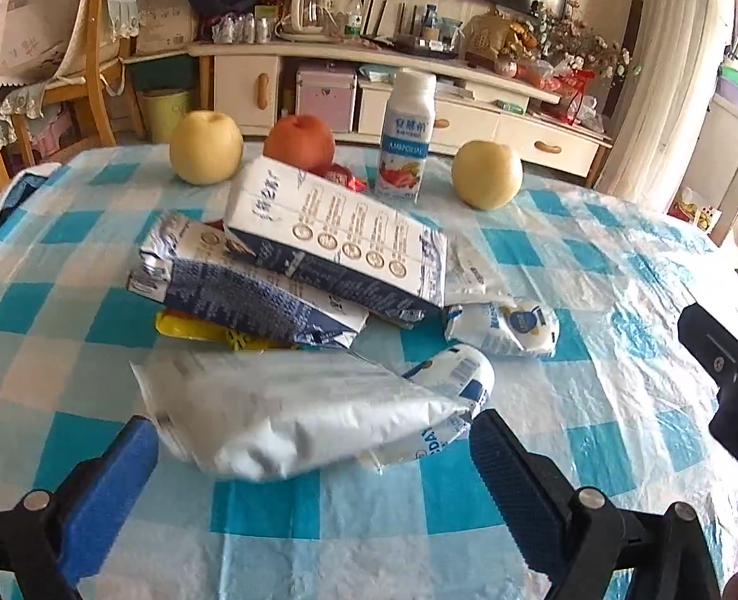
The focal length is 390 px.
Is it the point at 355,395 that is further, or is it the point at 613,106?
the point at 613,106

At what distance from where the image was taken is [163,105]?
4.060ft

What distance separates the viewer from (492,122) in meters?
1.358

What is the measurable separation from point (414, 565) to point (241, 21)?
148.4cm

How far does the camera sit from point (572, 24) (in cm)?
123.0

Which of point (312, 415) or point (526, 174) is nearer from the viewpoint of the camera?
point (312, 415)

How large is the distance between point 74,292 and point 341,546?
262 mm

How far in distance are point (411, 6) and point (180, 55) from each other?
95.8cm

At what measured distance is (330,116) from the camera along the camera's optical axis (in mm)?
1293

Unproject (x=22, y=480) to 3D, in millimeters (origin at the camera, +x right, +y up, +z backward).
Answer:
(-190, -103, -132)

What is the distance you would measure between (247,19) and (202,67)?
0.253 metres

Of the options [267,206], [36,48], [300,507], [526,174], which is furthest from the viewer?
[36,48]

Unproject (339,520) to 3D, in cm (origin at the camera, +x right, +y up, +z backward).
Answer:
(-1.2, -10.9, -17.0)

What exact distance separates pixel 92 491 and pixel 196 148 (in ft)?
1.136

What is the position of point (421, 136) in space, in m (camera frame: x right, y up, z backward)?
(0.054, 0.156, -0.348)

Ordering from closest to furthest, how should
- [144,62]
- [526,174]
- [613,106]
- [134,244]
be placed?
1. [134,244]
2. [526,174]
3. [144,62]
4. [613,106]

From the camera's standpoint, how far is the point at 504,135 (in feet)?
4.595

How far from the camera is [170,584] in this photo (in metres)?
0.126

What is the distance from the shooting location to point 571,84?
1274 millimetres

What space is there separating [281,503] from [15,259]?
1.075ft

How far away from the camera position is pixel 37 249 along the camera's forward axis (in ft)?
0.857

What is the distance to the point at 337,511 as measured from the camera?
17.3 centimetres

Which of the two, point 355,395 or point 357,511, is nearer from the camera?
point 355,395
